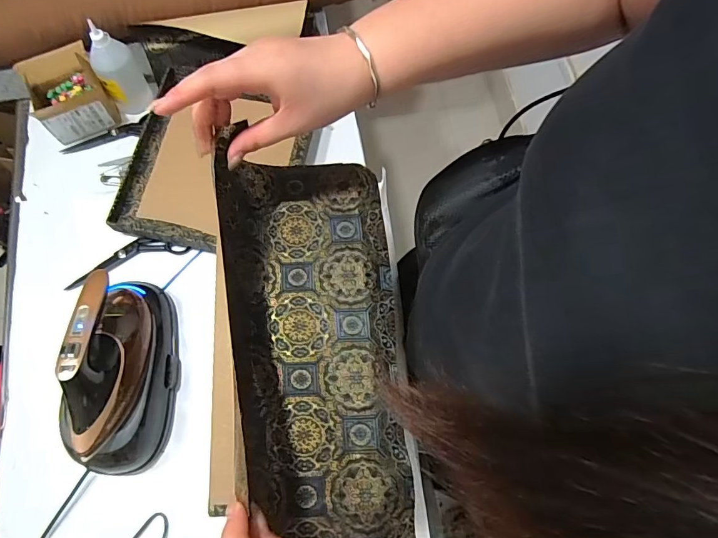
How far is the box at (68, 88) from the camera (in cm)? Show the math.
Endpoints: (50, 51), (87, 142)
True size ~ 18.9 cm
Apparent size = sqrt((87 - 50)**2 + (142 - 51)**2) = 98 px
Focal length ~ 440 px
Depth = focal length * true size / apparent size = 440 * 18.9 / 98 = 84.9 cm
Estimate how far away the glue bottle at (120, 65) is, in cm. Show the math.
Endpoints: (87, 21), (146, 113)
True size ~ 20.8 cm
Apparent size = sqrt((146 - 87)**2 + (113 - 21)**2) = 109 px
Depth = focal length * true size / apparent size = 440 * 20.8 / 109 = 84.0 cm
